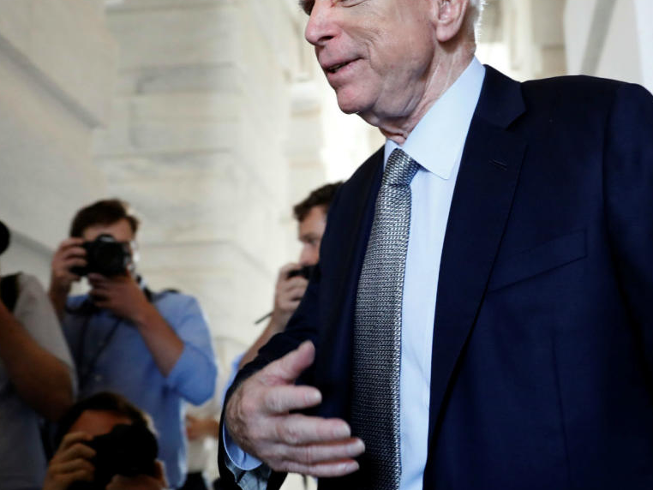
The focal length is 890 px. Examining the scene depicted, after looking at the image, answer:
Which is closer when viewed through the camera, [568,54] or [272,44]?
[568,54]

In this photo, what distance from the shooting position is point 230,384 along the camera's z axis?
123cm

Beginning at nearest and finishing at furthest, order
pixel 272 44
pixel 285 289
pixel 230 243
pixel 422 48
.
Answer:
pixel 422 48
pixel 285 289
pixel 230 243
pixel 272 44

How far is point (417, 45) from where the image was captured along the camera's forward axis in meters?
1.22

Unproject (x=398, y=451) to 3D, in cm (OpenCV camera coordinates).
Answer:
(8, 24, 103)

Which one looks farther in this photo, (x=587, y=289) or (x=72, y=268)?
(x=72, y=268)

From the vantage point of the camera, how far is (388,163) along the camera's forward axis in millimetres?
1210

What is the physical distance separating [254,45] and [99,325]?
10.3 ft

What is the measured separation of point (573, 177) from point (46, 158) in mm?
1967

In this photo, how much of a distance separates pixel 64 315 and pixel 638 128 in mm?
1844

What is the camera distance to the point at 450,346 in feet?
3.22

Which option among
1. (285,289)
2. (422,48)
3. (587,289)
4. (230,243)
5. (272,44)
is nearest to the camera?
(587,289)

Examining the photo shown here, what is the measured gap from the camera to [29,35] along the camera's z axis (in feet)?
8.27

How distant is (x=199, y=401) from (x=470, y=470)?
1536 mm

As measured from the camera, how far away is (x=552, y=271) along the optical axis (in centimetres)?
99

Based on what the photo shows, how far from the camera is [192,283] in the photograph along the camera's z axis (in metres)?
4.46

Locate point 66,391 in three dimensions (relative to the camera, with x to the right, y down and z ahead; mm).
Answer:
(-596, 335, 2032)

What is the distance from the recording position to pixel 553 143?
1069mm

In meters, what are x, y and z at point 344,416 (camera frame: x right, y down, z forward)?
(0.02, 0.22, 1.13)

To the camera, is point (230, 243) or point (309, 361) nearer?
point (309, 361)

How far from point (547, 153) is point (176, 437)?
1.73 m

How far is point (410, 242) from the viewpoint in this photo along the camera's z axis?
1.12 metres

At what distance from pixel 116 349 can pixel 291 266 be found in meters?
0.56
